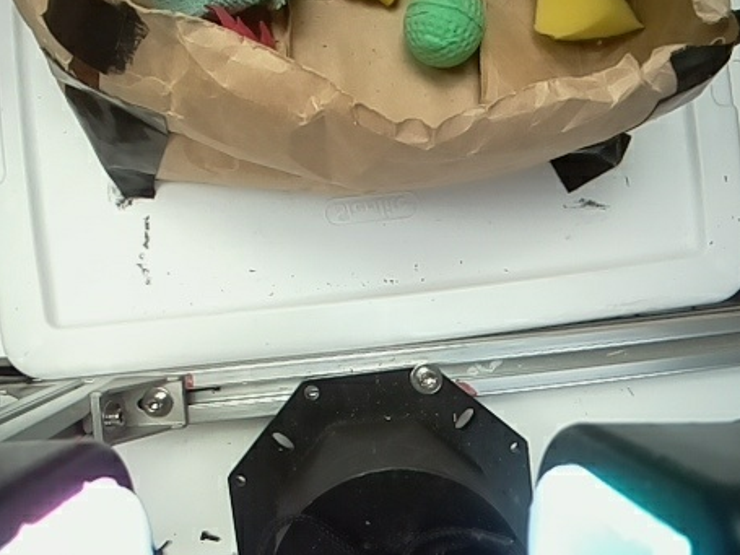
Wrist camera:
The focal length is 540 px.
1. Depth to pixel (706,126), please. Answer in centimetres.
31.0 cm from the camera.
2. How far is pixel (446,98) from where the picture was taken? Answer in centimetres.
The camera is 29.6 cm from pixel (446,98).
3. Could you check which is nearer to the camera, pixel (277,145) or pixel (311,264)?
Pixel (277,145).
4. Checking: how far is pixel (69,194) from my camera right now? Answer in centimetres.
29.1 cm or so.
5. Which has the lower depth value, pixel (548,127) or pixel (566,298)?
Going with pixel (548,127).
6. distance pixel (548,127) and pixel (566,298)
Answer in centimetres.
roughly 15.0 cm
